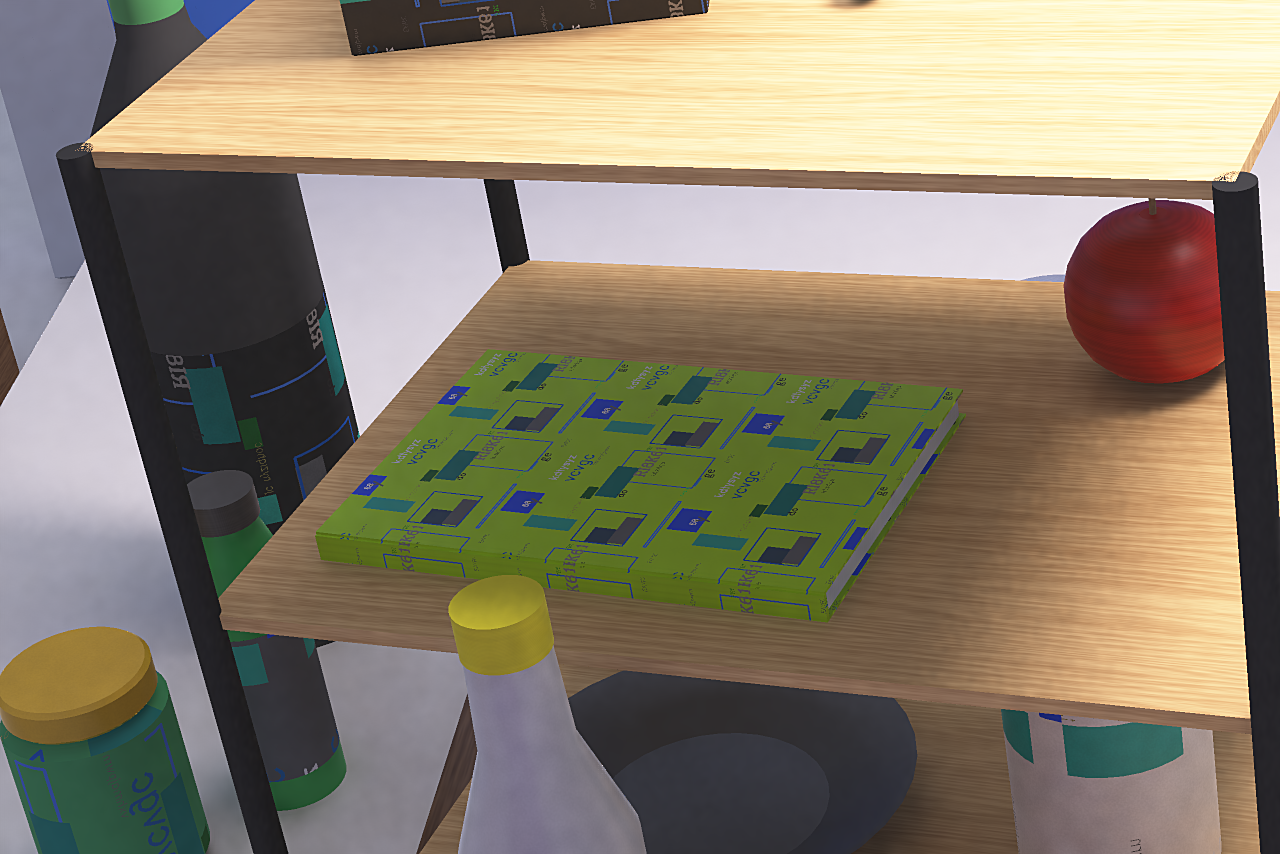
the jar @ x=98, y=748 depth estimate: 114.9 centimetres.
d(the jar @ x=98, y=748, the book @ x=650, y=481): 26.7 centimetres.
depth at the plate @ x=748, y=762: 119.0 centimetres.
